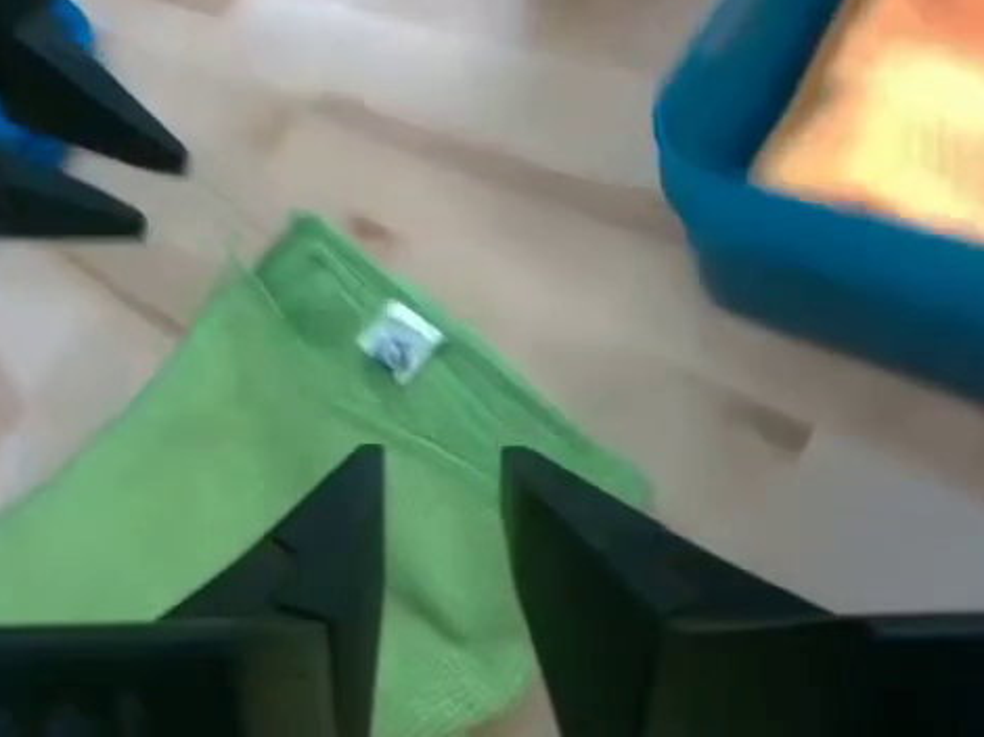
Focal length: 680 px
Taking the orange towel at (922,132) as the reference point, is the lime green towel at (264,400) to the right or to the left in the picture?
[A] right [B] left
B
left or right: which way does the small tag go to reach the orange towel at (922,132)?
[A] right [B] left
A
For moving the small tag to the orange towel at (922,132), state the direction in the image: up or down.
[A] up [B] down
A
